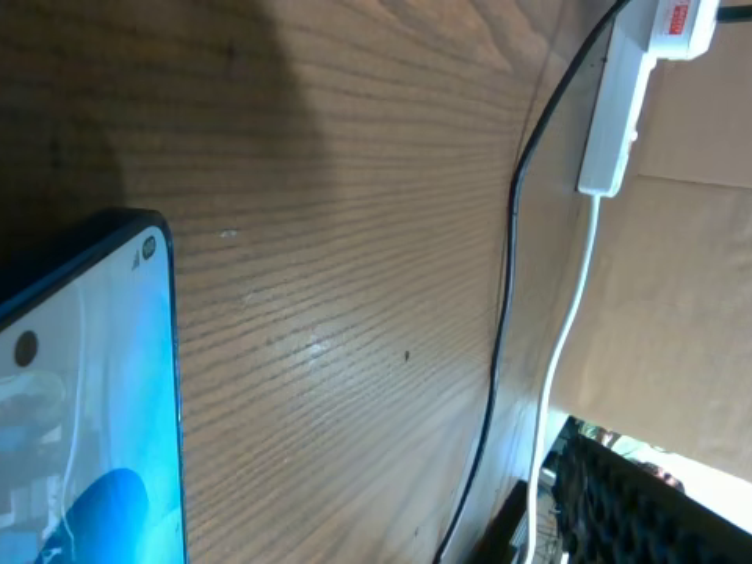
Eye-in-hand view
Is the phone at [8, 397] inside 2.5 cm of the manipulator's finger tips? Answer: No
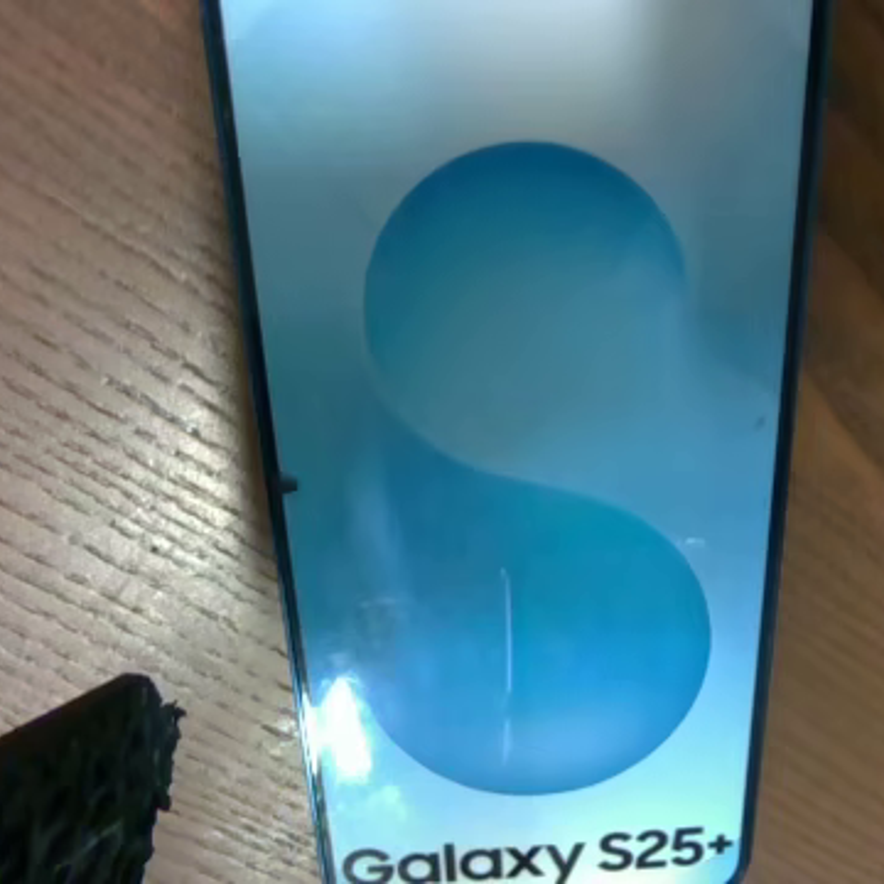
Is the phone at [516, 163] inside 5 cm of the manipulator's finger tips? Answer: No
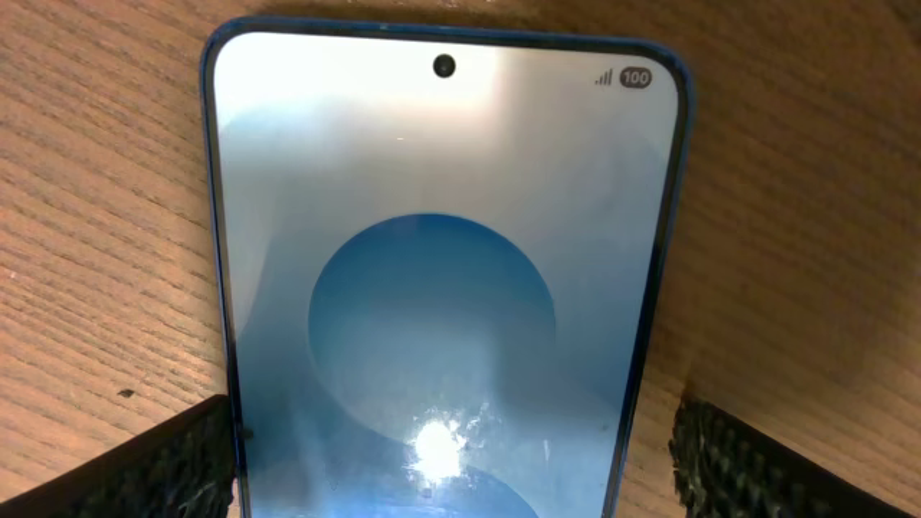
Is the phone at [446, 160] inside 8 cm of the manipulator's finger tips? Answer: Yes
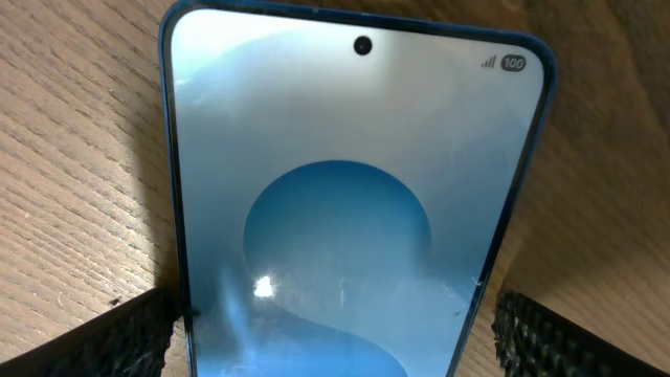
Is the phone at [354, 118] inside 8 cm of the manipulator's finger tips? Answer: Yes
